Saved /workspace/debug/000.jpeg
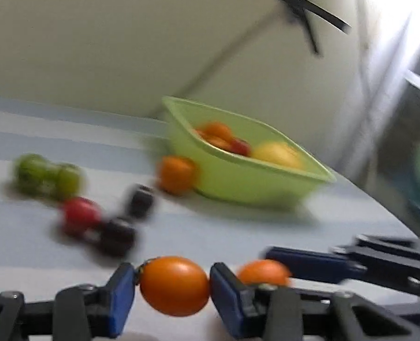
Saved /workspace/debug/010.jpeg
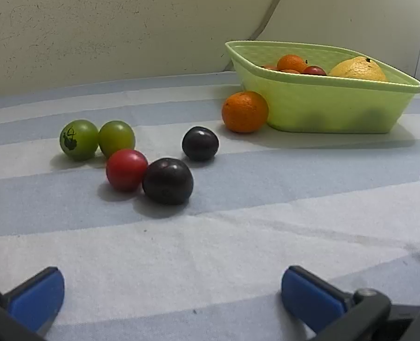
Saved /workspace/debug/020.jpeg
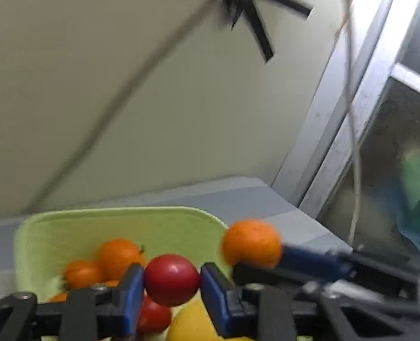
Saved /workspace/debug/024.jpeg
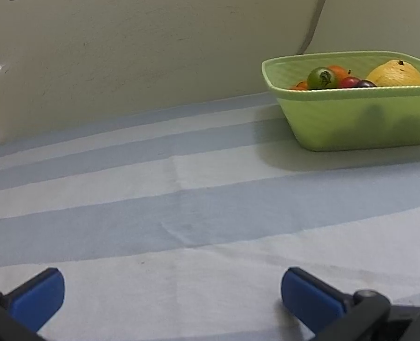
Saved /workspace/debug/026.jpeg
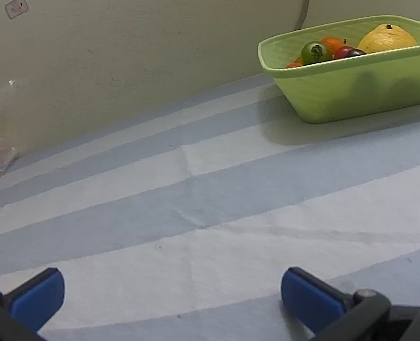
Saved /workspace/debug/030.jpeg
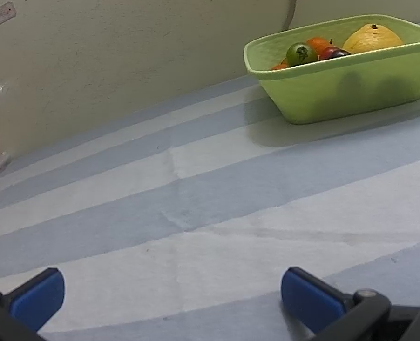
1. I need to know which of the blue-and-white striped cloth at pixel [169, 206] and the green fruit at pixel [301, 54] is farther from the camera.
green fruit
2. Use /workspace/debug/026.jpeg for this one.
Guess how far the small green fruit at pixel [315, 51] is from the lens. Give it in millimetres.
275
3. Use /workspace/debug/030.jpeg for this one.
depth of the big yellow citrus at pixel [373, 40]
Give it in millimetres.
248
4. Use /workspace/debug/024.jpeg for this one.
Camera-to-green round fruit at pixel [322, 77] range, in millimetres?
275
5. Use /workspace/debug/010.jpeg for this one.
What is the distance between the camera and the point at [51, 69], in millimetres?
409
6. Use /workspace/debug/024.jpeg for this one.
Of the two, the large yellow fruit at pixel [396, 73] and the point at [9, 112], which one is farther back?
point at [9, 112]
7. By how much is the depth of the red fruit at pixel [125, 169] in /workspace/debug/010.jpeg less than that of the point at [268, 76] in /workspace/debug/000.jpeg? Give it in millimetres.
400
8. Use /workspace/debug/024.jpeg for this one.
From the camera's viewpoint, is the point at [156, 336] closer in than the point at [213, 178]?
Yes
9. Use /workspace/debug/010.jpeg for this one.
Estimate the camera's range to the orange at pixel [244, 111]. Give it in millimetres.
271
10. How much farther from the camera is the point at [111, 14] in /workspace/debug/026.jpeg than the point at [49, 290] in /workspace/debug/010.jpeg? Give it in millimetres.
306
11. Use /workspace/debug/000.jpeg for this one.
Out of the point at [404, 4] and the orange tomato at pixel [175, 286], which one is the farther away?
point at [404, 4]
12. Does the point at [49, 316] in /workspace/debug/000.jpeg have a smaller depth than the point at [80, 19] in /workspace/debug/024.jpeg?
Yes
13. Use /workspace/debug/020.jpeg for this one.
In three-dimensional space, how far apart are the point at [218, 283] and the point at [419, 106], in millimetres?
520
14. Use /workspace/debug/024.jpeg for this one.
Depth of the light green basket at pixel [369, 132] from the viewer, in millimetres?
251
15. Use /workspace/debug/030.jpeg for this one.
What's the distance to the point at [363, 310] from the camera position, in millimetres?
81
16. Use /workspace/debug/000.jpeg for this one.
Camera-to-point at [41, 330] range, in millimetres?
84
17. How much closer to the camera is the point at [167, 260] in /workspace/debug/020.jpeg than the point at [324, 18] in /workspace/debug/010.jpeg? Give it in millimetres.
359
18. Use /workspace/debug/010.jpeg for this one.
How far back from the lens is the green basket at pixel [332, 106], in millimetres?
272
